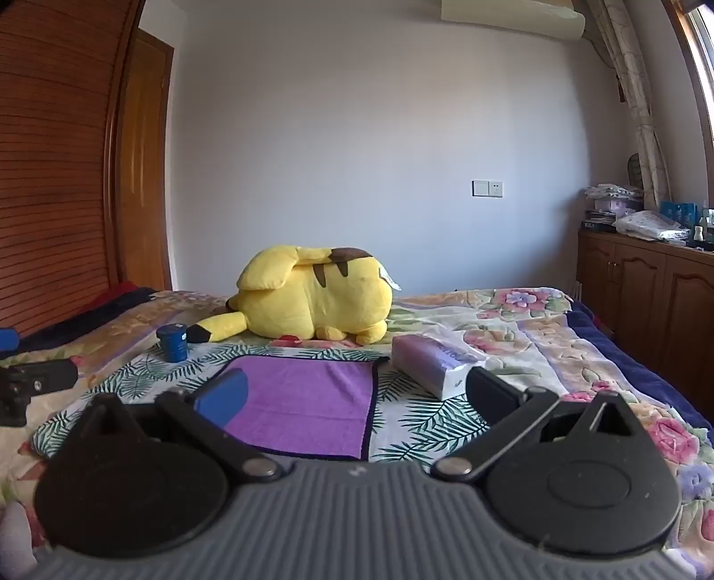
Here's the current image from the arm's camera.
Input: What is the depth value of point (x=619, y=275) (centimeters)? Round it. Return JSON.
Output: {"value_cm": 118}
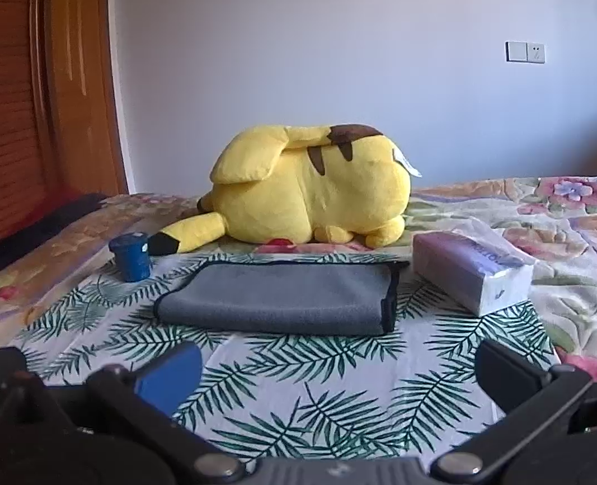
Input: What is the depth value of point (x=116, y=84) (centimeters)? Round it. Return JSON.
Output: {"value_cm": 183}
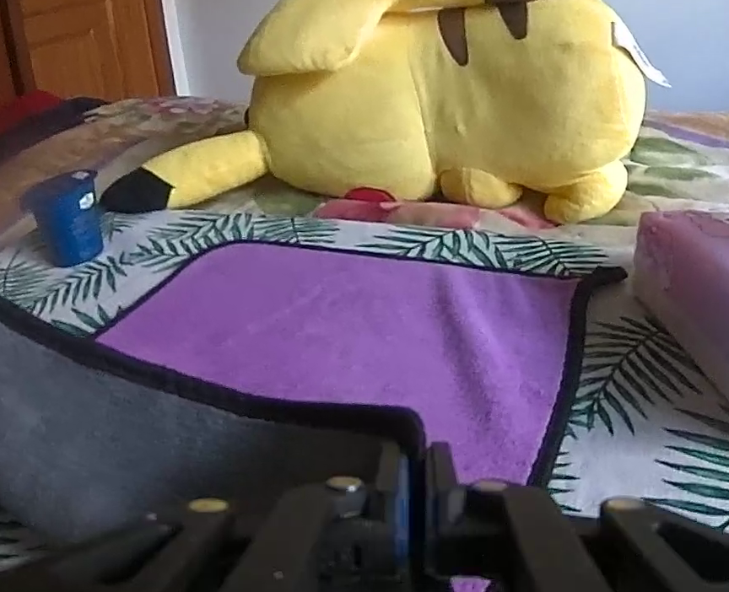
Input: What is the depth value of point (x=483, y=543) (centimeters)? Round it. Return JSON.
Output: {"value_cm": 9}
